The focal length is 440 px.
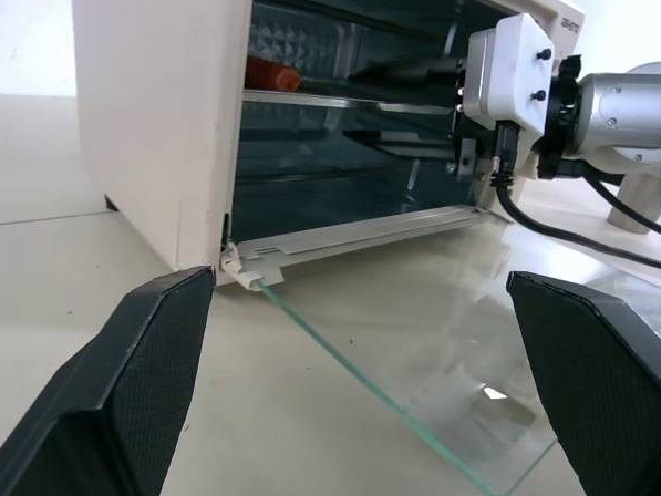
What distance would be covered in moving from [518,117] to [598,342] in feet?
0.621

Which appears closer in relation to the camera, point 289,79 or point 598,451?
point 598,451

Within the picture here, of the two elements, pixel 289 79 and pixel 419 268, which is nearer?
pixel 289 79

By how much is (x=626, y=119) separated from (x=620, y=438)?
0.248 metres

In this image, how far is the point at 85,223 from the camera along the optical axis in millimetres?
286

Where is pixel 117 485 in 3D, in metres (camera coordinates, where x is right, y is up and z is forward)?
(-0.031, -0.034, 0.062)

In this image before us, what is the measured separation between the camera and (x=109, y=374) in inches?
2.32

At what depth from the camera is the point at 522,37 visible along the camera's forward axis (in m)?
0.218

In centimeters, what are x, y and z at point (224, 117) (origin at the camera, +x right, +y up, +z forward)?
(-4.3, 5.3, 17.8)

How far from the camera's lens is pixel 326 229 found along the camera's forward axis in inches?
9.73

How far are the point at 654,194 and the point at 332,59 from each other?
37.0 centimetres

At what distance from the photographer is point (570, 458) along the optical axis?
76 millimetres

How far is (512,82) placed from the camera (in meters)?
0.221

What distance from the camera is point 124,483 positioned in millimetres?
62

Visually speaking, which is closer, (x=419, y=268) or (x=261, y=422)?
(x=261, y=422)

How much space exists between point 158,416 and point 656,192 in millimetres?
533

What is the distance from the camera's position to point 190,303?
0.086m

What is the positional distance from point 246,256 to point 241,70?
8.4cm

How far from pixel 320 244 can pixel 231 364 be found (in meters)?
0.077

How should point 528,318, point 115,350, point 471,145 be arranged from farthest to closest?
point 471,145
point 528,318
point 115,350

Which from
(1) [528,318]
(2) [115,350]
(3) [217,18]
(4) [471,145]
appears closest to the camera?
(2) [115,350]

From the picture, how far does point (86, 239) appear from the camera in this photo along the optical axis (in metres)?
0.269

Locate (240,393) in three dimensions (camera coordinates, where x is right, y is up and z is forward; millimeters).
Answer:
(-38, -61, 182)
